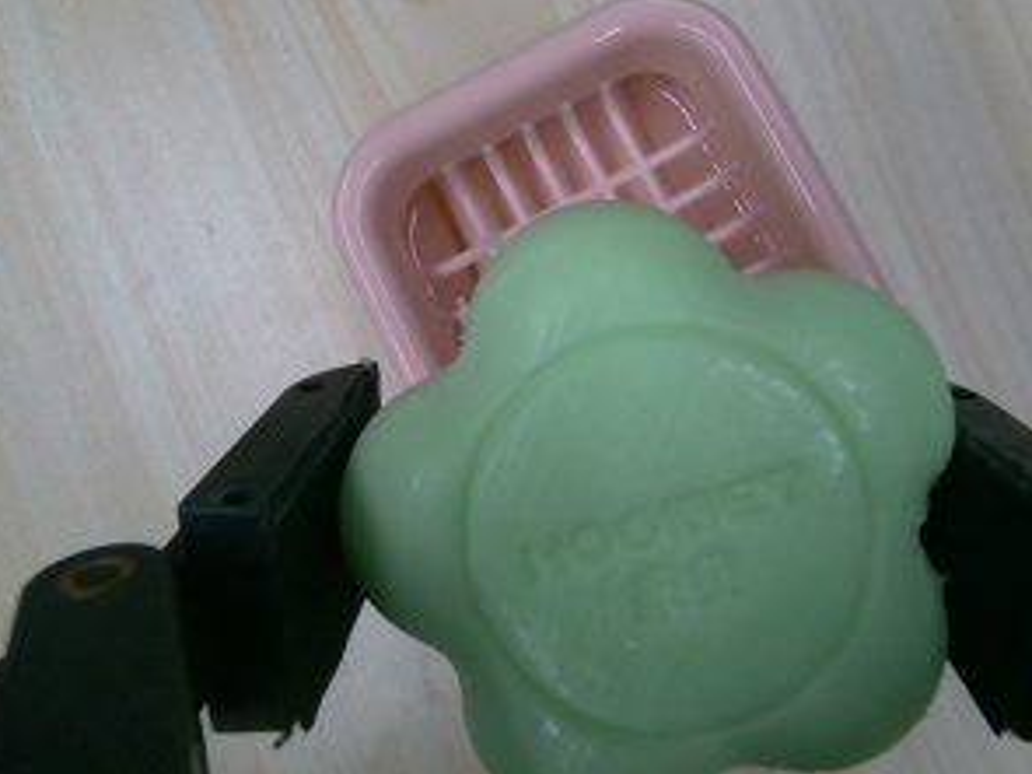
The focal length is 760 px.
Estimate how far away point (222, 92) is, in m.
0.176
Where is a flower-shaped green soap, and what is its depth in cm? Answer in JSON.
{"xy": [634, 495], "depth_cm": 7.0}
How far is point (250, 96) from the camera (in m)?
0.176
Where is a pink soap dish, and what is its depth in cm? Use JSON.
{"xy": [627, 110], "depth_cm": 15.2}
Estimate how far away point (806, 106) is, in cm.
17.0
